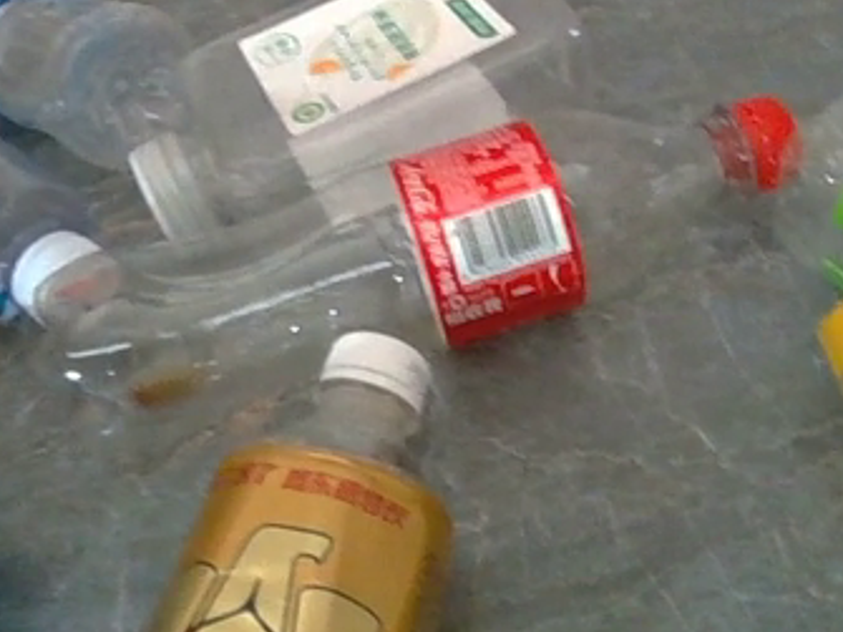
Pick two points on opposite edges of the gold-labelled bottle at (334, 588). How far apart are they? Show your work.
True span ~ 6.3 cm
Endpoints: (183, 554), (438, 613)
Span in the image = sqrt((438 - 183)**2 + (613 - 554)**2) = 262 px
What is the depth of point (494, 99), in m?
0.339
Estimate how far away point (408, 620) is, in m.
0.226
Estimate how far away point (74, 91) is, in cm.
35.8
